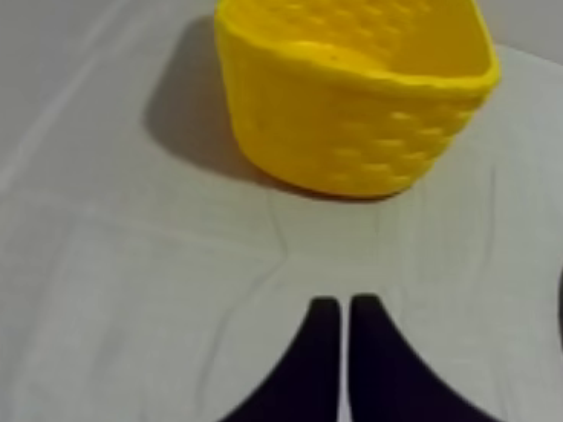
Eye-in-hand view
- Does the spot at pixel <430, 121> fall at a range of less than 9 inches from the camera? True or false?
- False
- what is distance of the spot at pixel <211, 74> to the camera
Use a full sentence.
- The camera depth at the spot at pixel <211, 74> is 20.4 inches.
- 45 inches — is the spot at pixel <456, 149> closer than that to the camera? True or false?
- True
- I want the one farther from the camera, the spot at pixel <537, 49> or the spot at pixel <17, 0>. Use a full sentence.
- From the camera's viewpoint, the farther of the spot at pixel <537, 49> and the spot at pixel <17, 0> is the spot at pixel <537, 49>.
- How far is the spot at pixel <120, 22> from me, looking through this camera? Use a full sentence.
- The z-distance from the camera to the spot at pixel <120, 22> is 22.1 inches.
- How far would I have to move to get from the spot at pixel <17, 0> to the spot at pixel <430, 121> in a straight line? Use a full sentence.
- In the real scene, the spot at pixel <17, 0> and the spot at pixel <430, 121> are separated by 18.3 inches, point to point.
